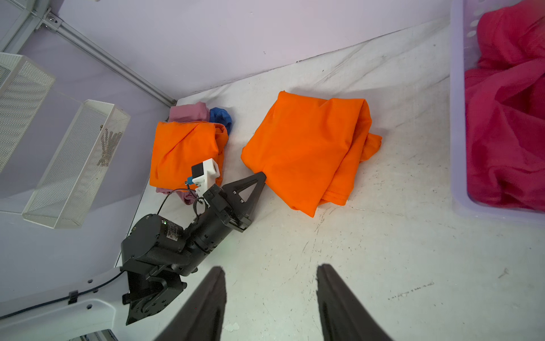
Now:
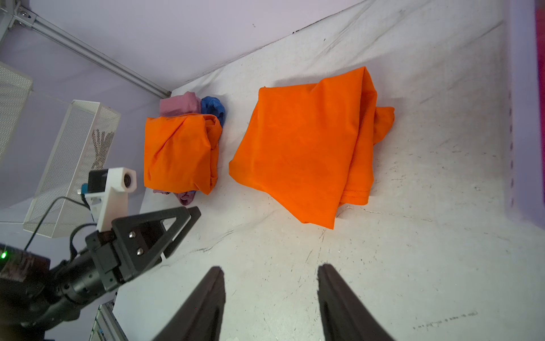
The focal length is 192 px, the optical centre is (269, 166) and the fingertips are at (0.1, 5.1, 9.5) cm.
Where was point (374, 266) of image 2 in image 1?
[359, 252]
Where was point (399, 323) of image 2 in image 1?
[377, 296]
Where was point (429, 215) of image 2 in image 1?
[401, 211]
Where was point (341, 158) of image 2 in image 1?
[332, 164]
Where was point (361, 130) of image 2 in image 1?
[352, 145]
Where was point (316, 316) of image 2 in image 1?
[310, 297]
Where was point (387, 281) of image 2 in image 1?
[368, 263]
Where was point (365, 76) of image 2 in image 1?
[364, 104]
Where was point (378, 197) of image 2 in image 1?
[363, 197]
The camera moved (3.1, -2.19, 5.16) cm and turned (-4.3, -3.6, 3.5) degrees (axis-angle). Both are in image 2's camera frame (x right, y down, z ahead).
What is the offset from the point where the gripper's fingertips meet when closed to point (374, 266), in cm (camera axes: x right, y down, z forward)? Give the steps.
In image 1: (359, 252)
Lens distortion: small
Without the rotation = (359, 252) rotated by (4.3, 3.6, -3.5) degrees = (376, 232)
Disparity in y = 232 − 266 = -34 px
Pixels from centre = 232 − 166 = 66 px
Depth = (focal length × move down − pixels from centre × move ahead) / disparity = (192 × (-2.19) − 66 × 5.16) / (-34) = (-420.48 − 340.56) / (-34) = -761.04 / (-34) = 22.4 cm
Right of the camera ≈ 12.4 cm
Down from the camera ≈ 10.9 cm
Offset = (right, down, depth) − fingertips = (12.4, 10.9, 22.4) − (0.1, 5.1, 9.5) = (12.3, 5.8, 12.9) cm
Is that point where the fingertips would close? no
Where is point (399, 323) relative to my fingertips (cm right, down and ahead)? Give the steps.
In image 1: (377, 296)
Lens distortion: small
Without the rotation = (377, 296) rotated by (4.3, 3.6, -3.5) degrees = (395, 273)
Disparity in y = 273 − 323 = -50 px
Pixels from centre = 273 − 166 = 107 px
Depth = (focal length × move down − pixels from centre × move ahead) / disparity = (192 × (-2.19) − 107 × 5.16) / (-50) = (-420.48 − 552.12) / (-50) = -972.6 / (-50) = 19.5 cm
Right of the camera ≈ 13.3 cm
Down from the camera ≈ 14.9 cm
Offset = (right, down, depth) − fingertips = (13.3, 14.9, 19.5) − (0.1, 5.1, 9.5) = (13.2, 9.8, 10.0) cm
Is that point where the fingertips would close? no
